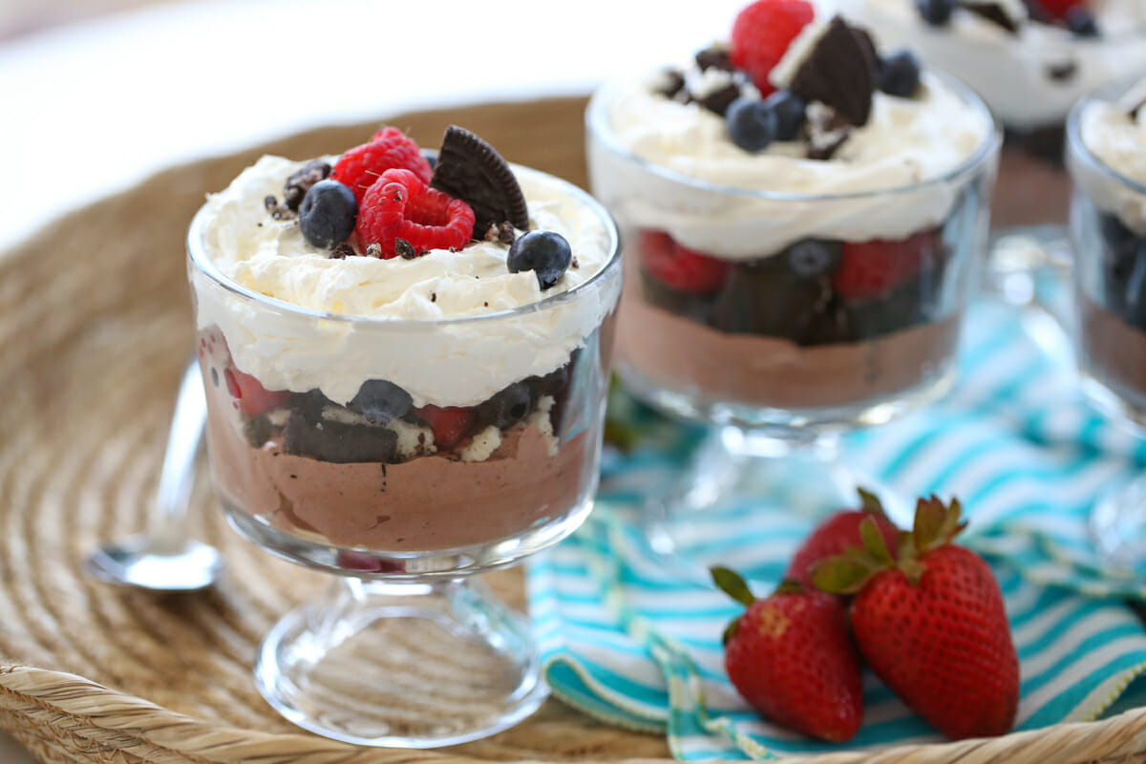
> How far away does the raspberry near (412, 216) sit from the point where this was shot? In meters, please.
around 0.397 meters
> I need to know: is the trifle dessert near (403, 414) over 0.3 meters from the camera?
yes
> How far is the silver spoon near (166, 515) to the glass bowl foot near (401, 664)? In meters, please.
around 0.076 meters
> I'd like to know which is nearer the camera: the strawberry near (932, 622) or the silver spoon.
the strawberry
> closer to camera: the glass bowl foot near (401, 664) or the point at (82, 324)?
the glass bowl foot near (401, 664)
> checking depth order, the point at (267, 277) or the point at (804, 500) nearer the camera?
the point at (267, 277)
